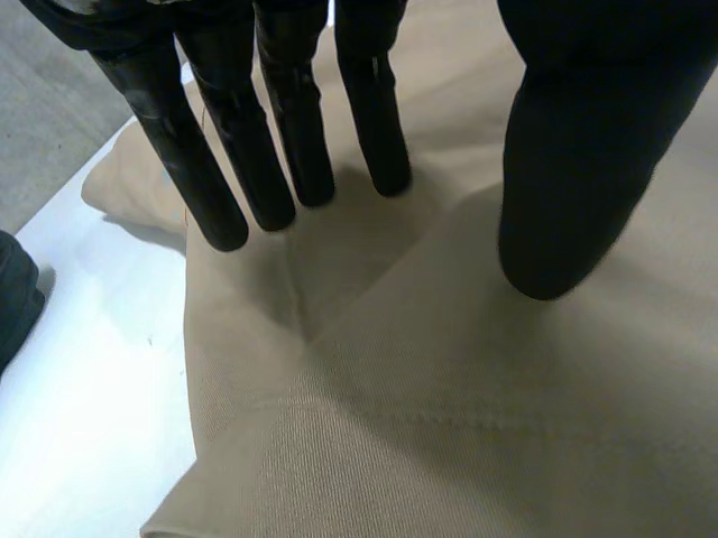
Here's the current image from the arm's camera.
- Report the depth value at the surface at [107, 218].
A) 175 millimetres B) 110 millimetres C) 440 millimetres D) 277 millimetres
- C
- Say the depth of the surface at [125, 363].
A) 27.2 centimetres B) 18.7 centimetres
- A
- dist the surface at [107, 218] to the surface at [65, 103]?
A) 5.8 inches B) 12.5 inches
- B
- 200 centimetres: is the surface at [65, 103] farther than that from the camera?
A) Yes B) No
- B
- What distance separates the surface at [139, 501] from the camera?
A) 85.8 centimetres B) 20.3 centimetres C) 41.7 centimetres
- B
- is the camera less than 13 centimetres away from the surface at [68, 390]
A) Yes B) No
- B
